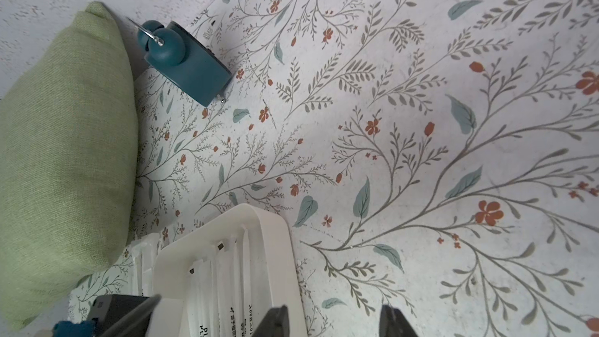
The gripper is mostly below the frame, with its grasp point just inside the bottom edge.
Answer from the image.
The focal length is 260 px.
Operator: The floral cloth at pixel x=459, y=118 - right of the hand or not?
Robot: Yep.
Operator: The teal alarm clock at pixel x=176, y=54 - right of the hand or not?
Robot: Nope.
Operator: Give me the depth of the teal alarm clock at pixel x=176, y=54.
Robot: 28.6 centimetres.
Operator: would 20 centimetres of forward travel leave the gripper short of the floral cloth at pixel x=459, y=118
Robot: Nope.
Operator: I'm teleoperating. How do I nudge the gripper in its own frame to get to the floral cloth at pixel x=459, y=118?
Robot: Right by 9.1 centimetres / up by 4.1 centimetres / forward by 12.3 centimetres.
